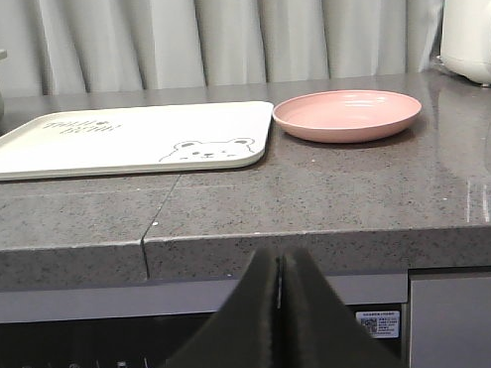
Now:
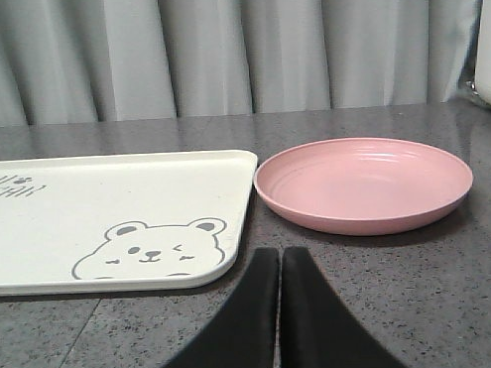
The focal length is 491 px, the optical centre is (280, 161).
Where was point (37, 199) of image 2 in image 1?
[117, 132]
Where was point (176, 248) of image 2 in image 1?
[223, 151]
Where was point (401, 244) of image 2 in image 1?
[370, 147]
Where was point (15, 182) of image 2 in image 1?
[97, 123]
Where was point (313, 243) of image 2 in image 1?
[313, 148]
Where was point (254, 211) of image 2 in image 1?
[273, 134]
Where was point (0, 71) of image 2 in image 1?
[66, 49]
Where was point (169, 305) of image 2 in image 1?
[224, 175]
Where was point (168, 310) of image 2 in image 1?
[224, 177]
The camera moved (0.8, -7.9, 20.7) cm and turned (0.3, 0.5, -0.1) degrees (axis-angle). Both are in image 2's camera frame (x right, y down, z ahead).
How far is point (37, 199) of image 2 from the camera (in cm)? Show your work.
In image 1: (117, 132)
Lens distortion: small
Corrected for the turn = (117, 132) rotated by (-0.3, -0.5, 0.1) degrees = (112, 134)
Parallax in x = 112 − 37 = 75 px
Pixels from centre = 112 − 280 = -168 px
Depth = (focal length × move right − pixels from centre × move ahead) / parallax = (491 × 0.8 − (-168) × 20.7) / 75 = (392.8 − (-3477.6)) / 75 = 3870.4 / 75 = 51.6 cm
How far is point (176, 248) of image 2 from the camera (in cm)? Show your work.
In image 1: (223, 151)
Lens distortion: small
Corrected for the turn = (223, 151) rotated by (-0.3, -0.5, 0.1) degrees = (219, 153)
Parallax in y = 153 − 248 = -95 px
Pixels from centre = 153 − 161 = -8 px
Depth = (focal length × move down − pixels from centre × move ahead) / parallax = (491 × (-7.9) − (-8) × 20.7) / (-95) = (-3878.9 − (-165.6)) / (-95) = -3713.3 / (-95) = 39.1 cm
